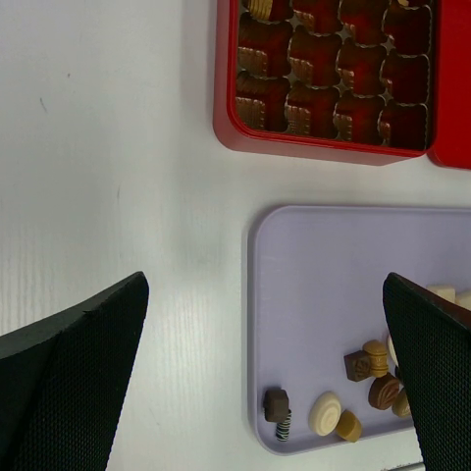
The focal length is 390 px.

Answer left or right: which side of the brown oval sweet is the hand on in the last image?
left

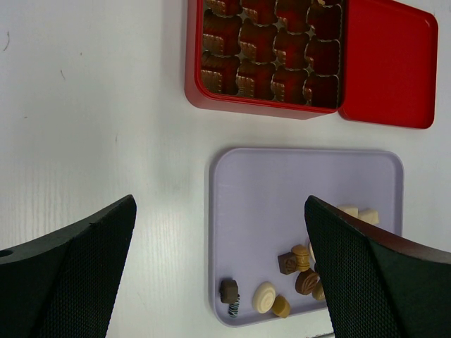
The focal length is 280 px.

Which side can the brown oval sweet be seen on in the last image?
right

